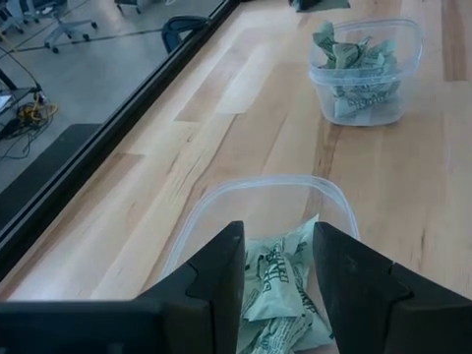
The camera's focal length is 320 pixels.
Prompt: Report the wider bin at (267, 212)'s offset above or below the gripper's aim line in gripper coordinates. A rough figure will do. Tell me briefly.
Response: It's 5 centimeters down.

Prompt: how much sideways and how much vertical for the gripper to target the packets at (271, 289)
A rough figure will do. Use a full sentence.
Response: Before approaching the packets at (271, 289), the arm must first move 0 centimeters left and 5 centimeters down.

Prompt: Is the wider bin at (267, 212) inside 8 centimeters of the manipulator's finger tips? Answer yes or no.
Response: No.

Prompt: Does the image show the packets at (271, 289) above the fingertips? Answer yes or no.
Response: No.

